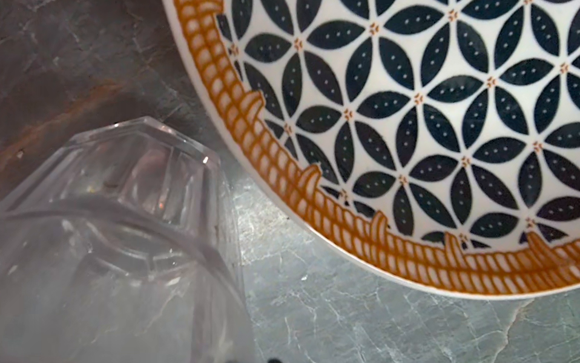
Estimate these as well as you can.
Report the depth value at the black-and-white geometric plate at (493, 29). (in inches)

The black-and-white geometric plate at (493, 29) sits about 5.4 inches away.

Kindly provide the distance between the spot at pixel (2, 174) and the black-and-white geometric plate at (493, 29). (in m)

Looks like 0.178 metres.

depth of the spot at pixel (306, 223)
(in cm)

The depth is 10.5 centimetres.

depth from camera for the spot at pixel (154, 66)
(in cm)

The depth is 14.0 centimetres.

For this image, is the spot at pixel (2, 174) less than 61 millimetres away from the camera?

no

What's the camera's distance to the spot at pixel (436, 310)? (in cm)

Roughly 19.7 centimetres from the viewpoint.

